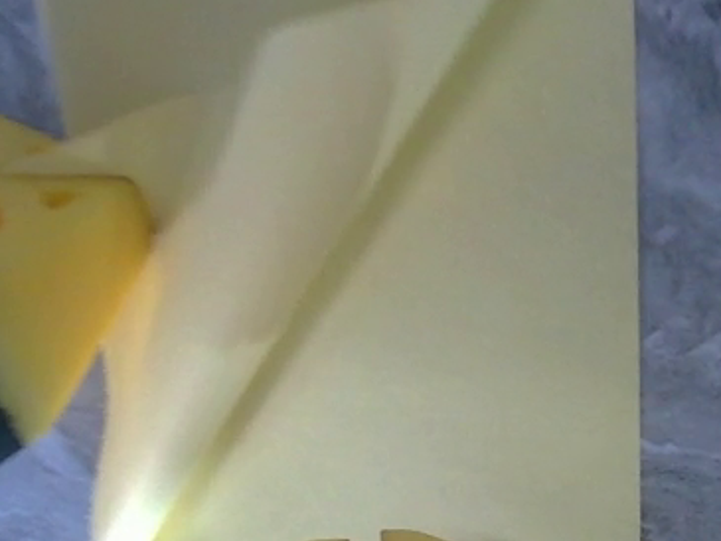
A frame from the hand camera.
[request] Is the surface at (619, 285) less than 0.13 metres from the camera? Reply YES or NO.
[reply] YES
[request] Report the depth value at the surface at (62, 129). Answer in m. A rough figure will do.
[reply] Around 0.14 metres.
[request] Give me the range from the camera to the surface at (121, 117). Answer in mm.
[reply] Roughly 131 millimetres from the viewpoint.
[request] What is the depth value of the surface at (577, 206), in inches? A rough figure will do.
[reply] I'd estimate 4 inches.
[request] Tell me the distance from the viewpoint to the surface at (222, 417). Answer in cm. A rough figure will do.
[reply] That's 13 centimetres.
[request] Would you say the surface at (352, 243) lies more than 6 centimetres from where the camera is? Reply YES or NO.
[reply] YES
